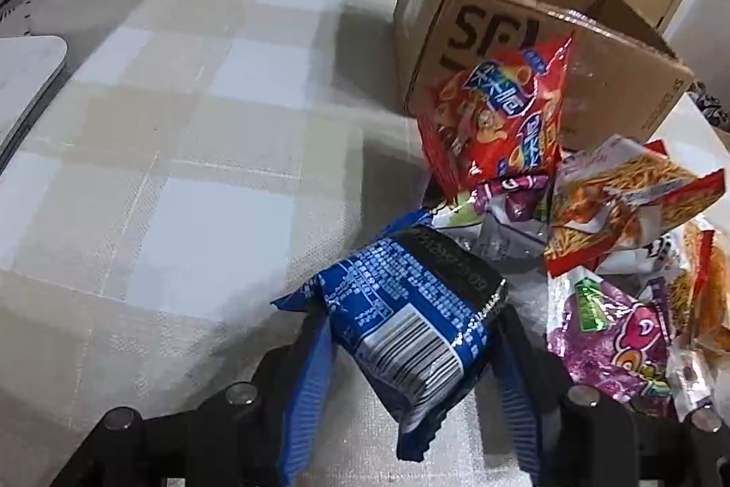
[request] Someone sees this photo reflected in a mirror. Which half, left or right, should they look at to find the red bag @ (501, 115)?
[reply] left
[request] Starting from the middle of the photo, should the arm slide left or right to touch the red bag @ (501, 115)?
[reply] right
